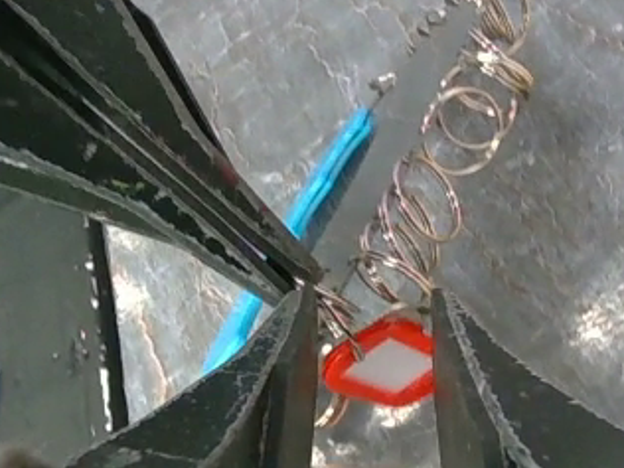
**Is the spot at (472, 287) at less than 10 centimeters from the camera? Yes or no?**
no

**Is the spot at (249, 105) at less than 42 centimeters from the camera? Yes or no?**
yes

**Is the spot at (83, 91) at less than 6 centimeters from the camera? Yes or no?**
no

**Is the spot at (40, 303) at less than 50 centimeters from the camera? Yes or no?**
yes

